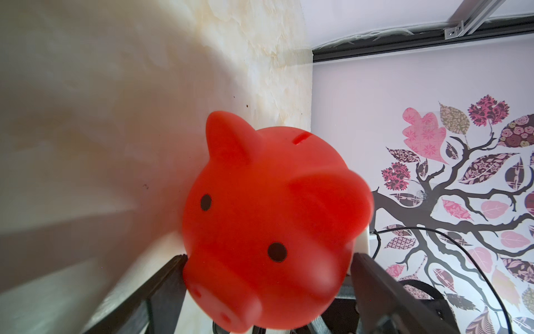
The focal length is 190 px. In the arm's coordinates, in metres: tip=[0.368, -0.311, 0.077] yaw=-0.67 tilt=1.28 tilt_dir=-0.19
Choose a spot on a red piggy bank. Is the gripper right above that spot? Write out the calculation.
Red piggy bank: at (277, 215)
Spot straight below the gripper: (268, 265)
Gap right in the image ≈ -0.017 m, ignoring height (the point only appears right of the landing spot because of the viewpoint)
Gap up in the image ≈ 0.030 m
Image right, in the arm's axes = (cos(yaw), sin(yaw)) = (cos(-0.67), sin(-0.67)) = (0.784, -0.621)
Image up, in the arm's axes = (-sin(yaw), cos(yaw)) = (0.621, 0.784)
Move = gap right × image right + gap up × image up = -0.017 × (0.784, -0.621) + 0.030 × (0.621, 0.784) = (0.005, 0.034) m
Target = tip + move = (0.368, -0.311) + (0.005, 0.034) = (0.373, -0.277) m
Length of the move = √(0.005² + 0.034²) = 0.034 m
Lined up (within 0.02 m)? 0.034 ≥ 0.02, so no
